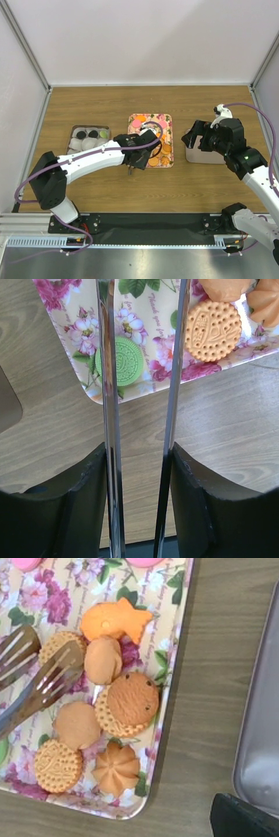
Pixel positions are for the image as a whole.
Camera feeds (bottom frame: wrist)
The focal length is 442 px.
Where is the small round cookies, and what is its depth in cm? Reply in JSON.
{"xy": [78, 724], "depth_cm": 37.0}
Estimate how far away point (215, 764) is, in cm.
33.5
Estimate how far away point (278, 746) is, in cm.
31.2
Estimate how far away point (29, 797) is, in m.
0.394
